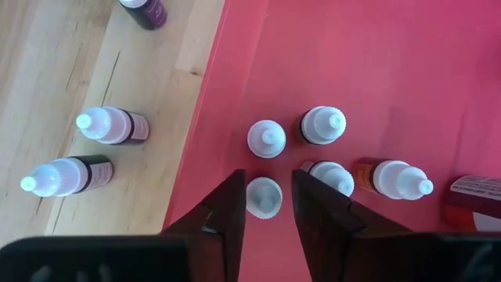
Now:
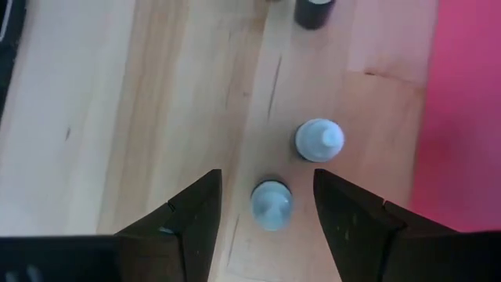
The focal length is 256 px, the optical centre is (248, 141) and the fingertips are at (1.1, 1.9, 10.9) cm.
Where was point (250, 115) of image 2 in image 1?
[86, 99]
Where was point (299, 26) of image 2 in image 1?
[138, 25]
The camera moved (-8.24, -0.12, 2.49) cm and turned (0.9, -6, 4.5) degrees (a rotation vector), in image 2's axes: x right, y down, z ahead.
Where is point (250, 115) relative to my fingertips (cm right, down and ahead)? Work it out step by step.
Same point in image 1: (86, 99)
Lens distortion: small
Without the rotation = (86, 99) rotated by (-0.9, 6, -4.5) degrees = (119, 116)
Parallax in x = 119 - 250 = -131 px
Pixels from centre = 119 - 248 = -129 px
Depth = (focal length * move right - pixels from centre * move ahead) / parallax = (256 * (-8.24) - (-129) * 2.49) / (-131) = (-2109.44 - (-321.21)) / (-131) = -1788.23 / (-131) = 13.7 cm
Right of the camera = (x - centre x) * depth / focal length = (250 - 248) * 13.7 / 256 = 0.1 cm
Down from the camera = (y - centre y) * depth / focal length = (115 - 141) * 13.7 / 256 = -1.4 cm
Offset = (right, down, depth) - fingertips = (0.1, -1.4, 13.7) - (1.1, 1.9, 10.9) = (-1.0, -3.3, 2.8) cm
Between the fingers? no
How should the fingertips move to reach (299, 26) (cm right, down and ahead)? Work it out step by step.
Same point in image 1: (138, 25)
Lens distortion: small
Without the rotation = (138, 25) rotated by (-0.9, 6, -4.5) degrees = (161, 42)
Parallax in x = 161 - 299 = -138 px
Pixels from centre = 161 - 248 = -87 px
Depth = (focal length * move right - pixels from centre * move ahead) / parallax = (256 * (-8.24) - (-87) * 2.49) / (-138) = (-2109.44 - (-216.63)) / (-138) = -1892.81 / (-138) = 13.7 cm
Right of the camera = (x - centre x) * depth / focal length = (299 - 248) * 13.7 / 256 = 2.7 cm
Down from the camera = (y - centre y) * depth / focal length = (26 - 141) * 13.7 / 256 = -6.2 cm
Offset = (right, down, depth) - fingertips = (2.7, -6.2, 13.7) - (1.1, 1.9, 10.9) = (1.6, -8.1, 2.8) cm
Between the fingers? no
